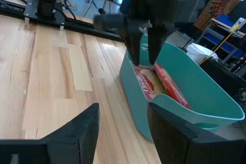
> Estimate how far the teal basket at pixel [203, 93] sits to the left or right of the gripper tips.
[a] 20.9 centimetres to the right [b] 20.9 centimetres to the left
a
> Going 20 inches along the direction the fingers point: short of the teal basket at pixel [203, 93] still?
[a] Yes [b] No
b
